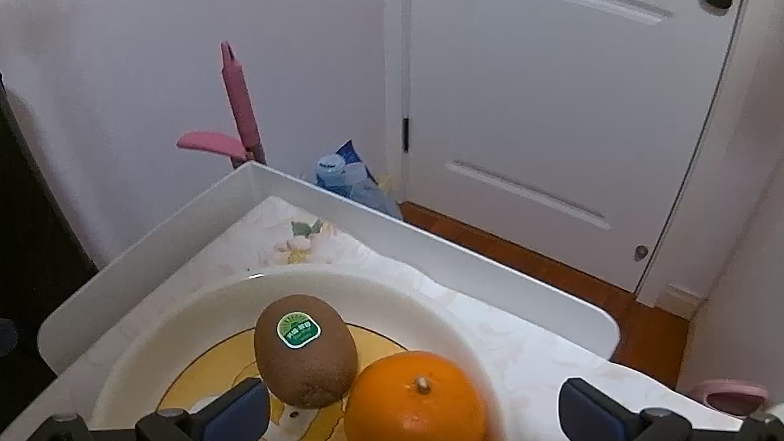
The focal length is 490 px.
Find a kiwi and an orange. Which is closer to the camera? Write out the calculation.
Kiwi: at (305, 349), depth ≈ 21.9 cm
Orange: at (415, 419), depth ≈ 18.5 cm
Comparison: 18.5 < 21.9
Closer to the camera: orange
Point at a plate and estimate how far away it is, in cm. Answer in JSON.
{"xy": [143, 364], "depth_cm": 22.4}
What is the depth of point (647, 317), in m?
1.248
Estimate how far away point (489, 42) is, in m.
1.055
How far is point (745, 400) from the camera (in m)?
0.527
